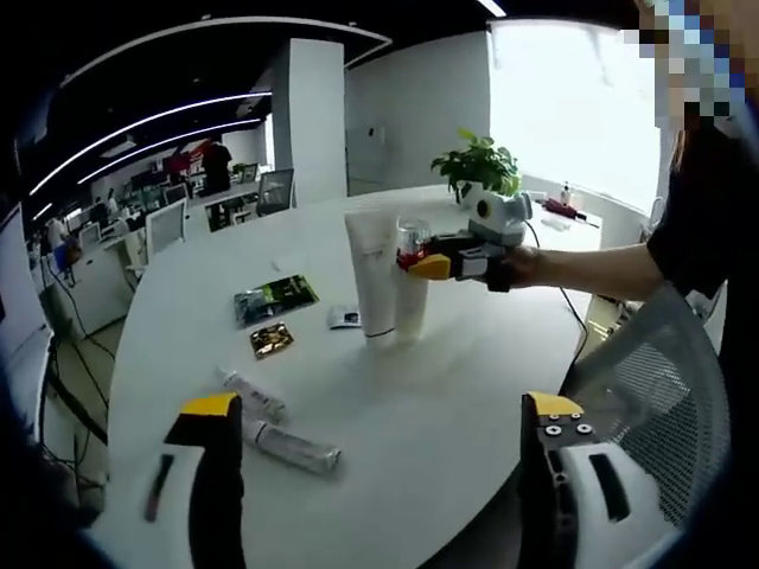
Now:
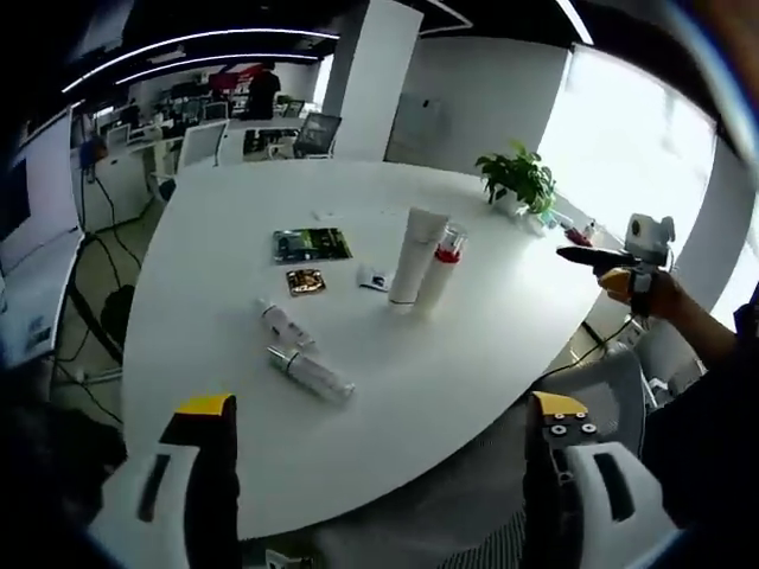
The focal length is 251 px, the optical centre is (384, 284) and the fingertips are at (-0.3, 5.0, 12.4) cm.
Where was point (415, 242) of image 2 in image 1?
[365, 254]
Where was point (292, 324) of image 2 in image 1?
[255, 392]
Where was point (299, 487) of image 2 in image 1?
out of view
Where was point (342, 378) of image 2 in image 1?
[322, 446]
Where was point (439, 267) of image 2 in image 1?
[407, 276]
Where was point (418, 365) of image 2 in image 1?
[412, 402]
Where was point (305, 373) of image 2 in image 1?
[278, 446]
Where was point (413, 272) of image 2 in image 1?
[379, 292]
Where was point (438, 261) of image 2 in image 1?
[401, 269]
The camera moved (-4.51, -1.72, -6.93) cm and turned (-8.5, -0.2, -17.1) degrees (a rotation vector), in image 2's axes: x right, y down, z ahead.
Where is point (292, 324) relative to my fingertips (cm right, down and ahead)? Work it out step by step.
Match in image 1: (255, 392)
Lens distortion: too large to triangulate
Depth by eye ≈ 32.1 cm
Right of the camera ≈ -12.4 cm
Down from the camera ≈ 5.4 cm
From the fingertips = (right, down, depth) − fingertips = (-12.4, 5.4, 32.1) − (-0.3, 5.0, 12.4) = (-12.1, 0.4, 19.7) cm
Between the fingers? no
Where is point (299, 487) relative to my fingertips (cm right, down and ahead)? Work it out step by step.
Match in image 1: out of view, so can't triangulate
Depth by eye ≈ 19.0 cm
Right of the camera ≈ -9.1 cm
Down from the camera ≈ 21.8 cm
From the fingertips = (right, down, depth) − fingertips = (-9.1, 21.8, 19.0) − (-0.3, 5.0, 12.4) = (-8.8, 16.8, 6.6) cm
Between the fingers? no
